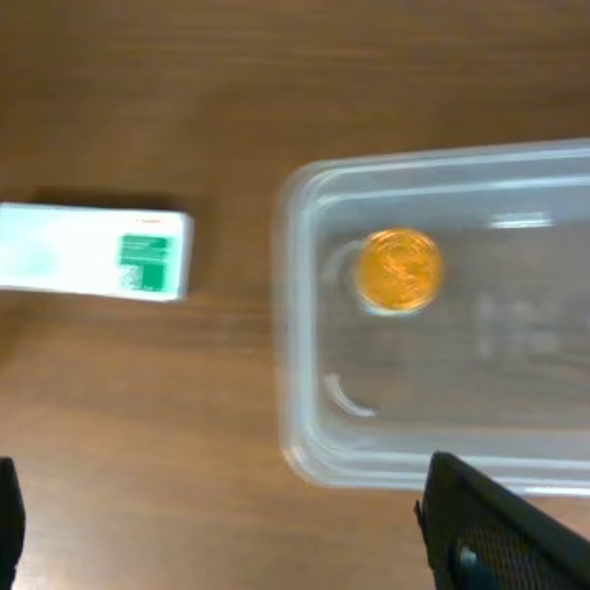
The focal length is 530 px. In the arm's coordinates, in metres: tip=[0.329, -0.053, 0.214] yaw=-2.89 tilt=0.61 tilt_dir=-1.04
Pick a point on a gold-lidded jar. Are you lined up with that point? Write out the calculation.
Gold-lidded jar: at (399, 269)
Where the gripper would land, going straight down: (297, 401)
Gap right in the picture ≈ 0.054 m
Gap up in the picture ≈ 0.068 m
Picture right, in the arm's axes = (cos(yaw), sin(yaw)) = (cos(-2.89), sin(-2.89)) = (-0.969, -0.249)
Picture up, in the arm's axes = (-sin(yaw), cos(yaw)) = (0.249, -0.969)
Move = gap right * picture right + gap up * picture up = 0.054 * (-0.969, -0.249) + 0.068 * (0.249, -0.969) = (-0.035, -0.079) m
Goal = tip + move = (0.329, -0.053) + (-0.035, -0.079) = (0.294, -0.132) m
Distance to move = sqrt((-0.035)^2 + (-0.079)^2) = 0.086 m
Lined up (within 0.02 m)? 0.086 >= 0.02, so no
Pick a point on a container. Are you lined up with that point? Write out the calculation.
Container: at (562, 374)
Where the gripper would land, going straight down: (297, 401)
Gap right in the picture ≈ 0.146 m
Gap up in the picture ≈ 0.016 m
Picture right, in the arm's axes = (cos(yaw), sin(yaw)) = (cos(-2.89), sin(-2.89)) = (-0.969, -0.249)
Picture up, in the arm's axes = (-sin(yaw), cos(yaw)) = (0.249, -0.969)
Move = gap right * picture right + gap up * picture up = 0.146 * (-0.969, -0.249) + 0.016 * (0.249, -0.969) = (-0.137, -0.052) m
Goal = tip + move = (0.329, -0.053) + (-0.137, -0.052) = (0.192, -0.105) m
Distance to move = sqrt((-0.137)^2 + (-0.052)^2) = 0.147 m
Lined up (within 0.02 m)? 0.147 >= 0.02, so no
